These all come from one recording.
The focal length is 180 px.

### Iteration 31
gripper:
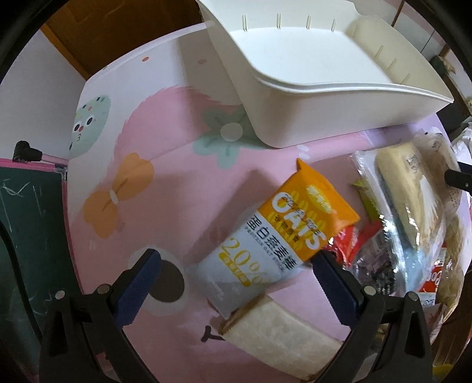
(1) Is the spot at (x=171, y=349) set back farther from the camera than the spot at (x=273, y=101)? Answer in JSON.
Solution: {"answer": true}

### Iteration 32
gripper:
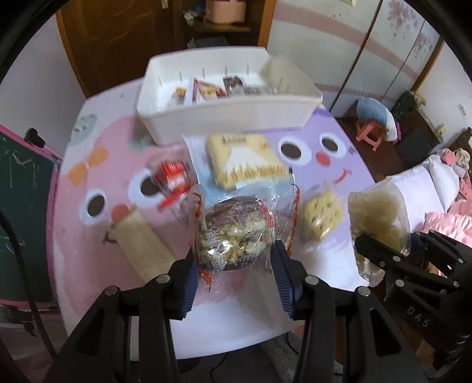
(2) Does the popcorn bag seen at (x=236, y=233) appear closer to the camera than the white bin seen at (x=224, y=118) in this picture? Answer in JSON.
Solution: {"answer": true}
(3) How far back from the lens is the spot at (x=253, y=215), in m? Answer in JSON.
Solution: {"answer_m": 0.106}
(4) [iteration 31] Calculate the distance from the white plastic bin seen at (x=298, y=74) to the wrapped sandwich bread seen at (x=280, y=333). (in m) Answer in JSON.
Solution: {"answer_m": 0.184}

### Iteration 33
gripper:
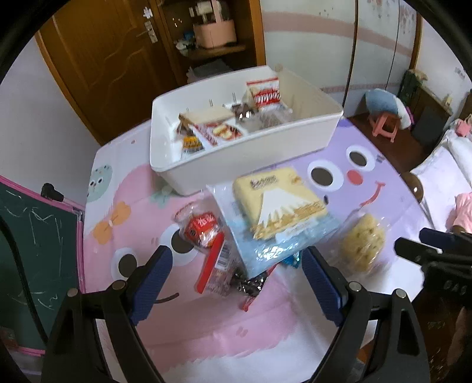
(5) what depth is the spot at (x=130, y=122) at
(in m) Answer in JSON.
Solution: {"answer_m": 1.271}

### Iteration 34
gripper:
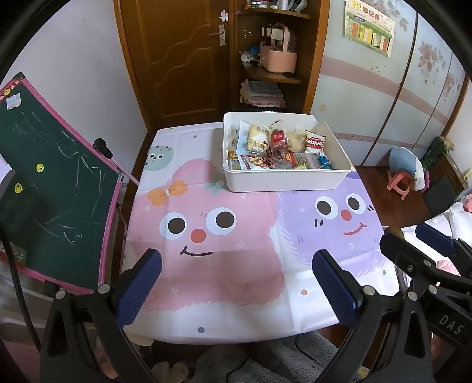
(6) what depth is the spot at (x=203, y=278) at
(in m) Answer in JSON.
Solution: {"answer_m": 0.334}
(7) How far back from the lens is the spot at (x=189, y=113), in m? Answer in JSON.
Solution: {"answer_m": 1.538}
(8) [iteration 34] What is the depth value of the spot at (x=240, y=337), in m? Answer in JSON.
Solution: {"answer_m": 0.267}
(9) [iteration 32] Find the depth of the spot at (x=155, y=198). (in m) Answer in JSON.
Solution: {"answer_m": 0.256}
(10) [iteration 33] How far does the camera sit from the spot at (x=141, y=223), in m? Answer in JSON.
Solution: {"answer_m": 0.285}
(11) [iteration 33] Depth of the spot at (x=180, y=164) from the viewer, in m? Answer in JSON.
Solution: {"answer_m": 0.222}
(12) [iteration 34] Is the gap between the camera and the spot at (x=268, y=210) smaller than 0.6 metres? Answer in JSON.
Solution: {"answer": true}
